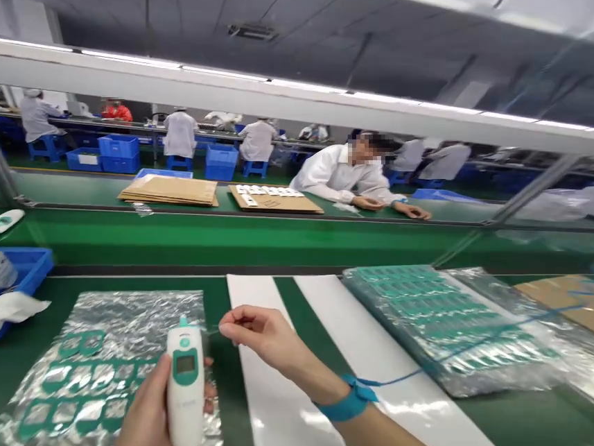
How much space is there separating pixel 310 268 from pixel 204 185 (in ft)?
2.06

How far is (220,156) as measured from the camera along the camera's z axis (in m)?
2.86

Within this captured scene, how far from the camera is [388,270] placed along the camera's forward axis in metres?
0.64

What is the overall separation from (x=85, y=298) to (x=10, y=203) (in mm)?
588

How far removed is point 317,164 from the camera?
1334mm

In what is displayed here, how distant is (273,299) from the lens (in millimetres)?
499

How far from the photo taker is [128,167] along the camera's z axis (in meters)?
2.44

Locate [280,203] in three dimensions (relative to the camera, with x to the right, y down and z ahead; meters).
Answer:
(-0.073, -0.114, 0.979)

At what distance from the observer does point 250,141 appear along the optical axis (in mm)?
3223

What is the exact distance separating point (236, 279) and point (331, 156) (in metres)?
1.10

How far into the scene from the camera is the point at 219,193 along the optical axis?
94.7 cm

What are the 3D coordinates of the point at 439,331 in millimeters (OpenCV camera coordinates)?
(227, 244, 507)

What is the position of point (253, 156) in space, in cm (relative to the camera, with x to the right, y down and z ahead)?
(-59.8, -129.5, 306.9)

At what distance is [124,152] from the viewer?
7.426 feet

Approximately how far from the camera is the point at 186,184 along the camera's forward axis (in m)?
0.84

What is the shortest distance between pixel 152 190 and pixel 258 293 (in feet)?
2.10
